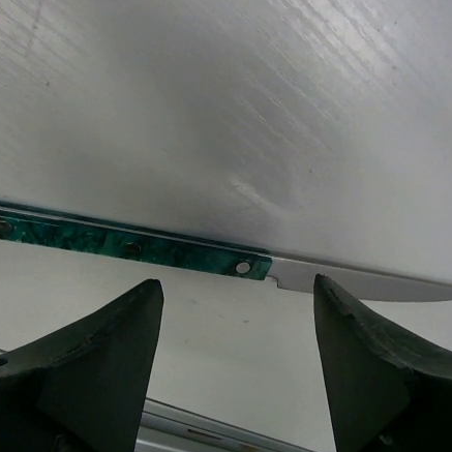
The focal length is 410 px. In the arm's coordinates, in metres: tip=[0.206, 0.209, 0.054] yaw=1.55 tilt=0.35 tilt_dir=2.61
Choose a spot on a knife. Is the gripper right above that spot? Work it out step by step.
Knife: pixel (187, 253)
Where the gripper would land: (226, 241)
Offset right in the picture ≈ -0.016 m
Offset up in the picture ≈ -0.002 m
Picture right, in the arm's axes = (cos(yaw), sin(yaw)) = (cos(1.55), sin(1.55)) = (0.021, 1.000)
Picture up, in the arm's axes = (-sin(yaw), cos(yaw)) = (-1.000, 0.021)
Move = offset right × picture right + offset up × picture up = -0.016 × (0.021, 1.000) + (-0.002) × (-1.000, 0.021) = (0.002, -0.016) m
Goal = tip + move = (0.206, 0.209) + (0.002, -0.016) = (0.208, 0.193) m
Length of the move = √(0.002² + (-0.016)²) = 0.016 m
Lined up (within 0.02 m)? 0.016 < 0.02, so yes
